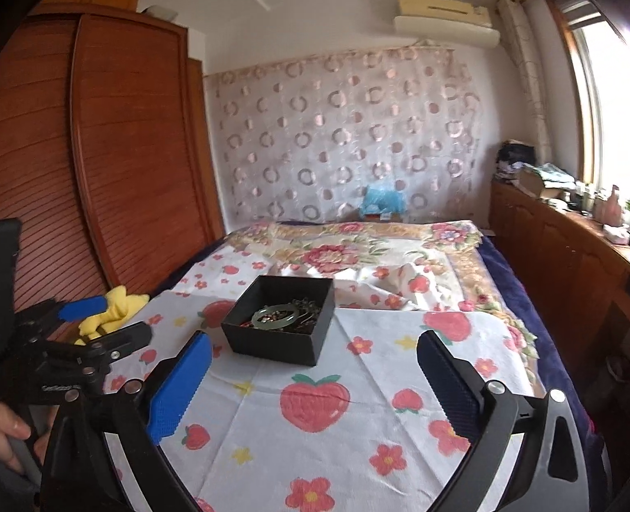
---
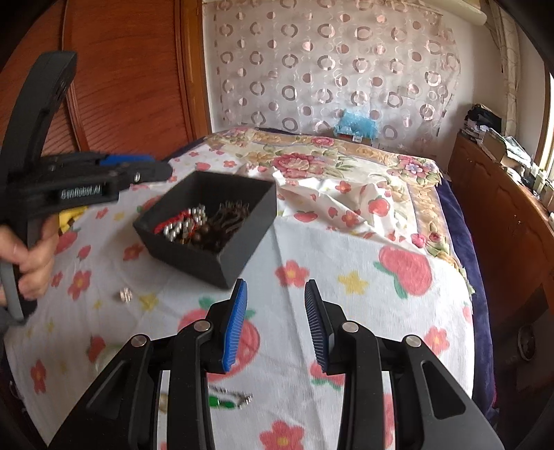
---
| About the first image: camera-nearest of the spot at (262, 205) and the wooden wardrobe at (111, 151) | The wooden wardrobe at (111, 151) |
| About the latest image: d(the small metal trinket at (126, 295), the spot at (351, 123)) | 193.6 cm |
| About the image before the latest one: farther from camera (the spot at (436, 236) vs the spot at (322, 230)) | The spot at (322, 230) |
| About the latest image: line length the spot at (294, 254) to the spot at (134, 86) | 109.1 cm |
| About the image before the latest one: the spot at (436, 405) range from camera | 21.8 cm |
